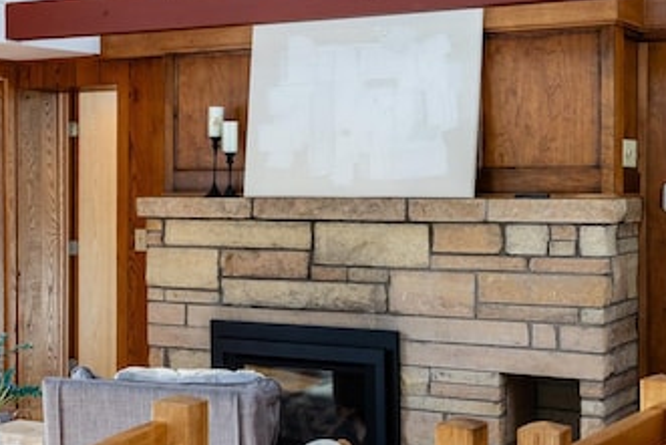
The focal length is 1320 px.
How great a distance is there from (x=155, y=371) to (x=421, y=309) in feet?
7.37

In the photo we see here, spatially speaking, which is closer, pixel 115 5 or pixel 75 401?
pixel 75 401

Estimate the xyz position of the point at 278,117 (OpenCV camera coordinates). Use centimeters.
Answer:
(-27, -51, 646)

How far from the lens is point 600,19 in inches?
226

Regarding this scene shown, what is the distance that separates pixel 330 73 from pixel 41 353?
270cm

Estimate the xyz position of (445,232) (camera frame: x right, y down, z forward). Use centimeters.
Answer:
(50, 5, 598)

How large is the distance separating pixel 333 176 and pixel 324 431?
1227 millimetres

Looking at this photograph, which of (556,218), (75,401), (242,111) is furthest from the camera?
(242,111)

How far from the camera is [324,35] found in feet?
20.9

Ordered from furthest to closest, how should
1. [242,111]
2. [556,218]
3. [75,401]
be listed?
[242,111] → [556,218] → [75,401]

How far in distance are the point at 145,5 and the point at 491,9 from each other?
1.57 m

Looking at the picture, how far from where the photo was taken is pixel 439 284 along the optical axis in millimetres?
5991

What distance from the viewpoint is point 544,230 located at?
227 inches

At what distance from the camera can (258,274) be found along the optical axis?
6.44m

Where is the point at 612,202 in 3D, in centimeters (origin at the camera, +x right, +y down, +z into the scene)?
(117, -8, 560)

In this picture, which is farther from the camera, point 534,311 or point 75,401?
point 534,311

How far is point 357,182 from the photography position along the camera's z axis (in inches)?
245

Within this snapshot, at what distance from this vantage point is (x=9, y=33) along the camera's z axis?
21.3 ft

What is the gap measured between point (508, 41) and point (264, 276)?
161 centimetres

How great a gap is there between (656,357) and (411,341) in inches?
44.1

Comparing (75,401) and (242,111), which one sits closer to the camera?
(75,401)

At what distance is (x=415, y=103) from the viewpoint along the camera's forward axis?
6113mm

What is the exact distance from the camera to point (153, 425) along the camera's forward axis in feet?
5.37
